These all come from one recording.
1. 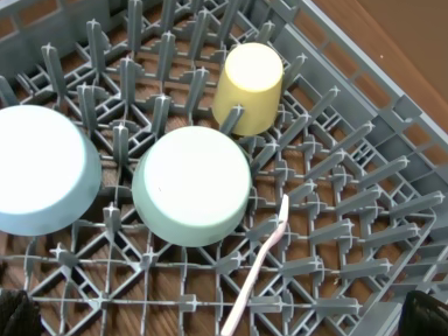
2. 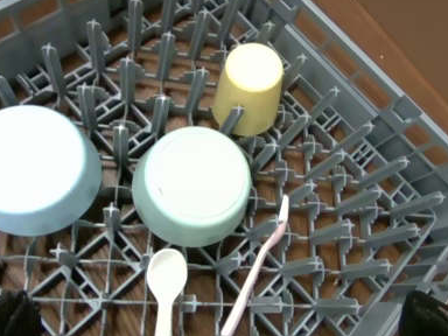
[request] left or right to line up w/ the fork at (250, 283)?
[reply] Right
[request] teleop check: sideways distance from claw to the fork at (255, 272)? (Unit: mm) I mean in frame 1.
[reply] Right: 34 mm
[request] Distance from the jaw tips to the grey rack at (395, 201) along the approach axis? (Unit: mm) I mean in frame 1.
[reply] Roughly 343 mm
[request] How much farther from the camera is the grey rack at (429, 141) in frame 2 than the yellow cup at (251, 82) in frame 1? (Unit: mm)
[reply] 60 mm
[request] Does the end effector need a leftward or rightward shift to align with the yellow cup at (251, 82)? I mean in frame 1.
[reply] Right
